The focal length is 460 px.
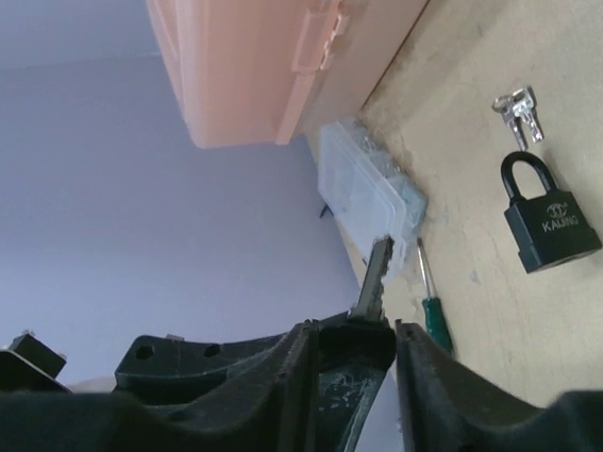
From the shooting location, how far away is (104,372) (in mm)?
718

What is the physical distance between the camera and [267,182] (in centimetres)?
83.6

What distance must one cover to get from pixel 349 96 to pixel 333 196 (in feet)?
0.544

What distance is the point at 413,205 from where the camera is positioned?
49.5 centimetres

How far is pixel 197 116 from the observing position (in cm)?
47.9

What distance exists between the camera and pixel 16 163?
76.9cm

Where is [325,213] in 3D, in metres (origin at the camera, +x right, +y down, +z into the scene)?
(0.047, -0.023, 0.844)

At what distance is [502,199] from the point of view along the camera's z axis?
386 millimetres

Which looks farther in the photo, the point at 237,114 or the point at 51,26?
the point at 51,26

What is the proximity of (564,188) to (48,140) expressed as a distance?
0.756 m

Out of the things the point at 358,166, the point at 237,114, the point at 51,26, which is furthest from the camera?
the point at 51,26

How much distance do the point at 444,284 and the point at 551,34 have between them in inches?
11.65

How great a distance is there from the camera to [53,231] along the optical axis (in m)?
0.755

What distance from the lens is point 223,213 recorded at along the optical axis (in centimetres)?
80.9

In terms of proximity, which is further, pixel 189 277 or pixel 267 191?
pixel 267 191

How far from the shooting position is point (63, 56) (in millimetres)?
802

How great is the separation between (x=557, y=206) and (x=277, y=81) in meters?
0.271

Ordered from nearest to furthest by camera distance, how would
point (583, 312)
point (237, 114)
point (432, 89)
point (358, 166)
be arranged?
point (583, 312) → point (432, 89) → point (237, 114) → point (358, 166)

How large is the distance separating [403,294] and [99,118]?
0.570 m

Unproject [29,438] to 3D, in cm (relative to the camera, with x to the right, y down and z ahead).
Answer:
(-1.9, 1.5, 3.4)

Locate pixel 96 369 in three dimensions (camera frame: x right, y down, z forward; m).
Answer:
(-0.299, 0.213, 0.717)

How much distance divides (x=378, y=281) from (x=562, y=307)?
285 mm

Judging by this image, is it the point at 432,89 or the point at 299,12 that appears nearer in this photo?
the point at 299,12
